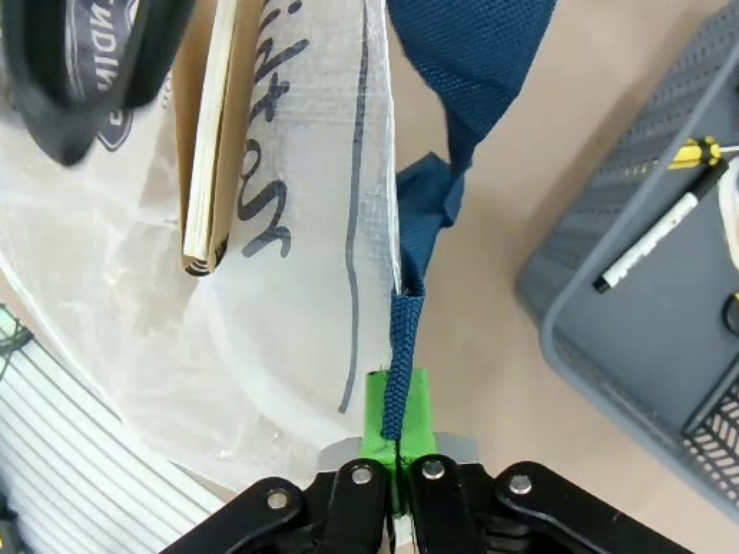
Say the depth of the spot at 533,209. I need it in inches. 13.4in
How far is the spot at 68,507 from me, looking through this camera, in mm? 561mm
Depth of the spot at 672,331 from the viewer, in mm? 322mm
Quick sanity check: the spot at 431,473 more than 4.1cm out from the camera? yes
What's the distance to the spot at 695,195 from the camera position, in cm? 30.8cm
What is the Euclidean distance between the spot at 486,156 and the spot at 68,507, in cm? 64.9cm
